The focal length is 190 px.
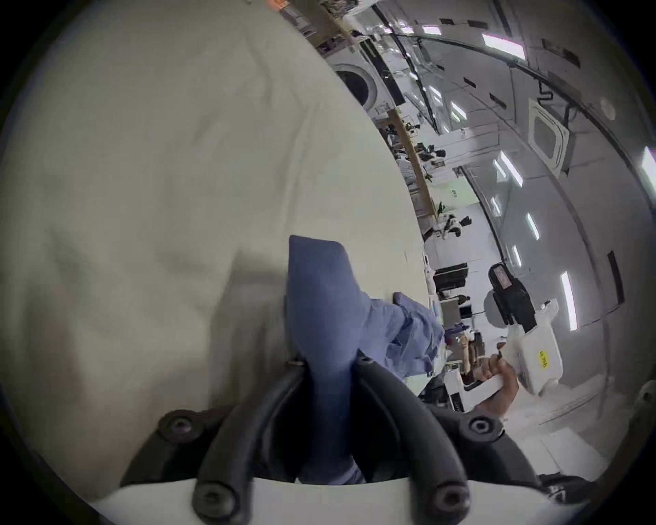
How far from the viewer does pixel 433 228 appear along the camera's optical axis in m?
3.88

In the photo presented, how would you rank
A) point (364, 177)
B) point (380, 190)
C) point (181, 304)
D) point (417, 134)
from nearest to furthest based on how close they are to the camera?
point (181, 304)
point (364, 177)
point (380, 190)
point (417, 134)

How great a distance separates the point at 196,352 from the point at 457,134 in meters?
7.87

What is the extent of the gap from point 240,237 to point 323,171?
16.5 cm

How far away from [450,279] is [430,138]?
489.7 cm

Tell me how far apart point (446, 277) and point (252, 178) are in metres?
6.43

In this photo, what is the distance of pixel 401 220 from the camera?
641 millimetres

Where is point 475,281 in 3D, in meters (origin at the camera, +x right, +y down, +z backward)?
(5.368, 0.674, -5.761)

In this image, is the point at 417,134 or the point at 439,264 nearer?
the point at 439,264

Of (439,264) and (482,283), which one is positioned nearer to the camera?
(439,264)

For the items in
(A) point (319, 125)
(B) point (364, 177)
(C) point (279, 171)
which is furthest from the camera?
(B) point (364, 177)

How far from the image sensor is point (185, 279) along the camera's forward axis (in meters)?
0.08

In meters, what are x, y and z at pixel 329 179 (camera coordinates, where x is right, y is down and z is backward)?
(0.002, -0.112, -0.245)

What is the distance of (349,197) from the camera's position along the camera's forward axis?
11.35 inches

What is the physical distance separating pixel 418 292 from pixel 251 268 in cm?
61.8

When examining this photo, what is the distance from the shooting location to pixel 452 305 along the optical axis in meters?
3.10

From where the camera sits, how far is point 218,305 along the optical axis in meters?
0.10

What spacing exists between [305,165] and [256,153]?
7.4cm

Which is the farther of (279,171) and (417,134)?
(417,134)

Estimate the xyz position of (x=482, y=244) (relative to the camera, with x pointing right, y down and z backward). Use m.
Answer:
(5.761, -0.676, -5.775)

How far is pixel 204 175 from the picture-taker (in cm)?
9.9

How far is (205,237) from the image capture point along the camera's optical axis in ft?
0.32

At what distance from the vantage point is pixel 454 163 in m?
5.36
